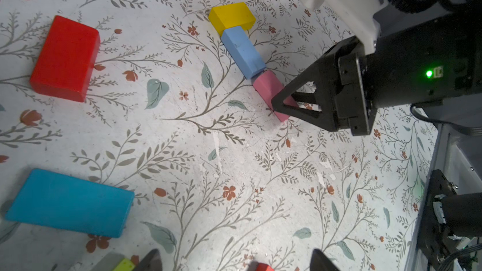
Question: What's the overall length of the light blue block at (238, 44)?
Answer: approximately 6.4 centimeters

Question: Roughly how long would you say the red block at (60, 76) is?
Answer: approximately 6.2 centimeters

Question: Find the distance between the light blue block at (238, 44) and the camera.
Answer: approximately 23.9 centimeters

